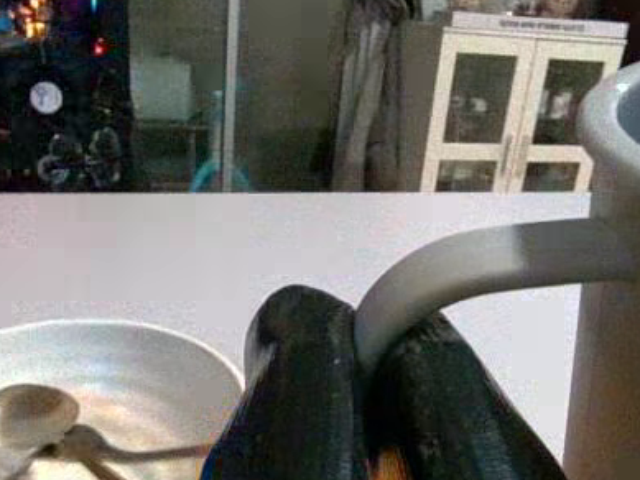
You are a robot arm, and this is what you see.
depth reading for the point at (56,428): 271 mm.
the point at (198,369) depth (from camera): 296 mm.
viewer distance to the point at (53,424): 272 mm.
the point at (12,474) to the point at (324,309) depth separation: 181 mm.
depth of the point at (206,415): 282 mm.
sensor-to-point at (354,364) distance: 76 mm.
